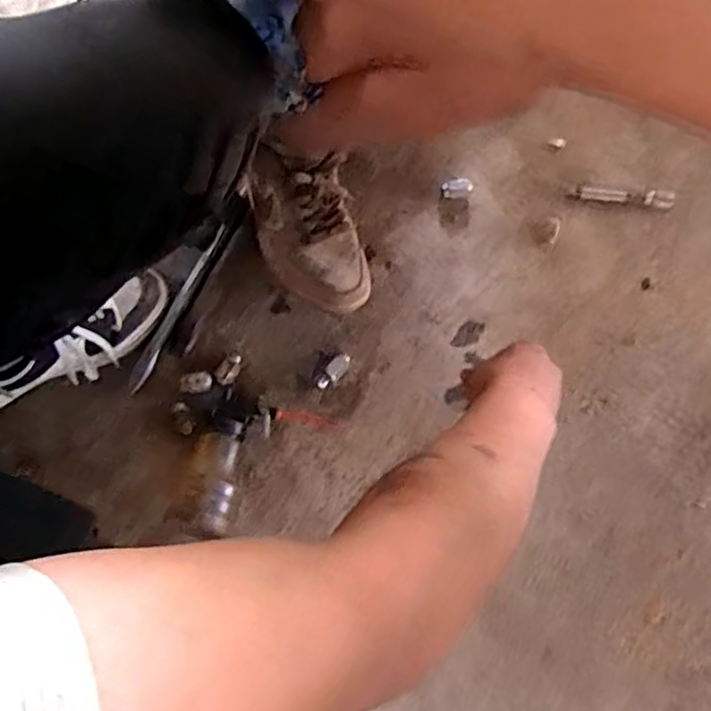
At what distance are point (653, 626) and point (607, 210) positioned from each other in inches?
18.48

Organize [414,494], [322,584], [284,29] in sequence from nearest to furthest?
1. [322,584]
2. [414,494]
3. [284,29]

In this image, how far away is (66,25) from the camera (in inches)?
16.29

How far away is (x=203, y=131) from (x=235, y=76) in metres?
0.041

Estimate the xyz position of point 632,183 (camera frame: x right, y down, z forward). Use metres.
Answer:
(0.338, -0.210, 0.788)

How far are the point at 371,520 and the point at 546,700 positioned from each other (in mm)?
494

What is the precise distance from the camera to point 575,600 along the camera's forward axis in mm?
678

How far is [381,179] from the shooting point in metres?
0.787

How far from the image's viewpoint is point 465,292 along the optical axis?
76.5cm

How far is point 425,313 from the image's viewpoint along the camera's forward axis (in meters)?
0.757

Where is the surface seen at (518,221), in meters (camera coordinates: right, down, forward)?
(0.197, -0.163, 0.783)

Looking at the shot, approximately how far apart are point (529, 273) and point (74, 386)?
536 millimetres

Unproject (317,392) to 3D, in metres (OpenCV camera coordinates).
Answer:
(-0.044, 0.041, 0.729)

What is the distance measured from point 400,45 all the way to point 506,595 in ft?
1.742

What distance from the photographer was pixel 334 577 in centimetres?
25.9

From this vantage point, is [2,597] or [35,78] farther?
[35,78]

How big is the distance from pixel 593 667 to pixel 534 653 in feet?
0.195

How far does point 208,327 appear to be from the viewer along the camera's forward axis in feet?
2.440

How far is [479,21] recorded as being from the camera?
25.6 centimetres

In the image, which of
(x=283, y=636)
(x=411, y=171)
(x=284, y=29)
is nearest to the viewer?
(x=283, y=636)

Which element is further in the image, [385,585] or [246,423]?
[246,423]

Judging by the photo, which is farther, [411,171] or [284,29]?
[411,171]

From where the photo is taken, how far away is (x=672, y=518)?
2.326 feet
